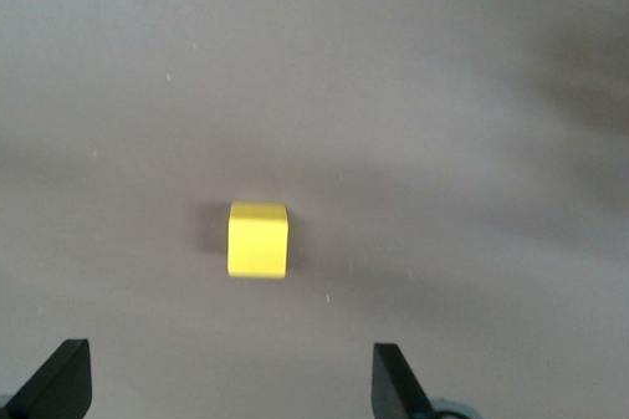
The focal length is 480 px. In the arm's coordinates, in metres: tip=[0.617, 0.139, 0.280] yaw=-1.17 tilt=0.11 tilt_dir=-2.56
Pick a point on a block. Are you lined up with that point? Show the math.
Block: pixel (257, 224)
Spot straight below the gripper: (246, 177)
Error right in the image ≈ 0.009 m
Error up in the image ≈ -0.030 m
Image right, in the arm's axes = (cos(yaw), sin(yaw)) = (cos(-1.17), sin(-1.17)) = (0.390, -0.921)
Image up, in the arm's axes = (-sin(yaw), cos(yaw)) = (0.921, 0.390)
Move = error right * image right + error up * image up = 0.009 * (0.390, -0.921) + (-0.030) * (0.921, 0.390) = (-0.024, -0.020) m
Goal = tip + move = (0.617, 0.139) + (-0.024, -0.020) = (0.593, 0.119) m
Distance to move = sqrt((-0.024)^2 + (-0.020)^2) = 0.031 m
Lined up (within 0.02 m)? 0.031 >= 0.02, so no
